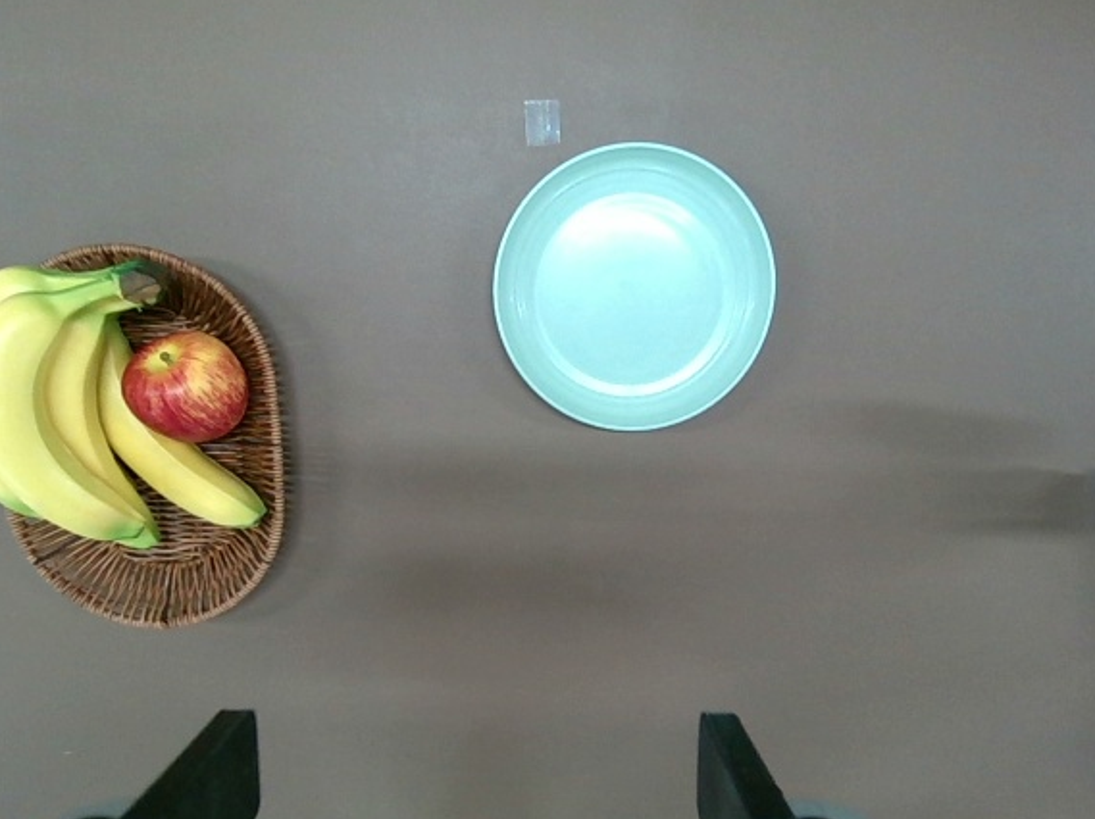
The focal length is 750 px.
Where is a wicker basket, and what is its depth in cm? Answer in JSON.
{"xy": [199, 573], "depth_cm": 56.7}
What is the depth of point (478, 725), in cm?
61.2
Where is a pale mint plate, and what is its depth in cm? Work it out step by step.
Position in the image: (634, 260)
Edges: (635, 143), (635, 429)
Apparent size = 429 − 143 = 286 px
Real size ≈ 19.8 cm
Distance from the camera = focal length × real size / apparent size = 750 × 19.8 / 286 = 51.9 cm
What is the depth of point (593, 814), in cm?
62.9
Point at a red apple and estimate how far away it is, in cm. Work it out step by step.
Position in the image: (185, 381)
Edges: (122, 386), (247, 386)
Apparent size = 247 − 122 = 125 px
Real size ≈ 7.9 cm
Distance from the camera = focal length × real size / apparent size = 750 × 7.9 / 125 = 47.4 cm
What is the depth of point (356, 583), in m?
0.586
